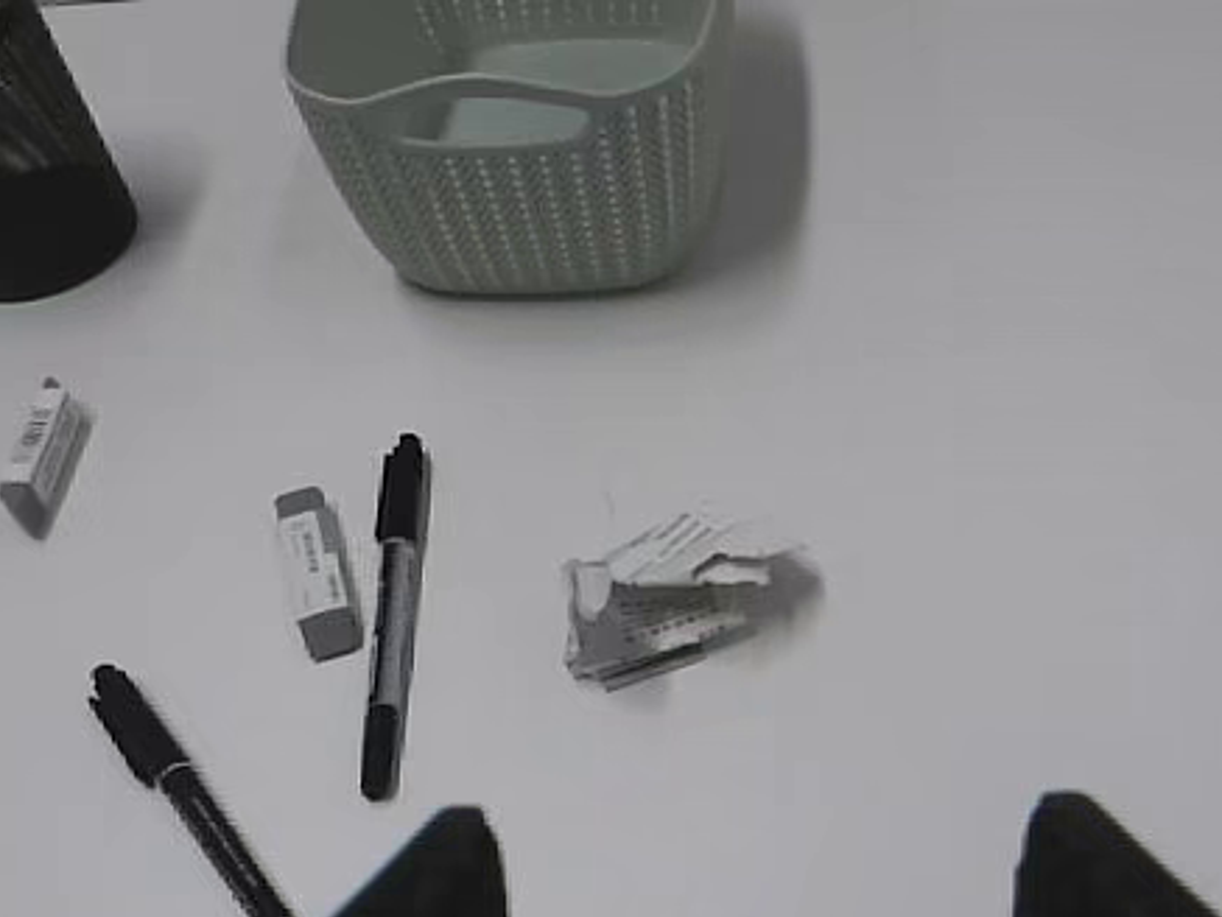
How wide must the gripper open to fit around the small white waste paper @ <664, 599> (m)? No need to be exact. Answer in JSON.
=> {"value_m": 0.04}
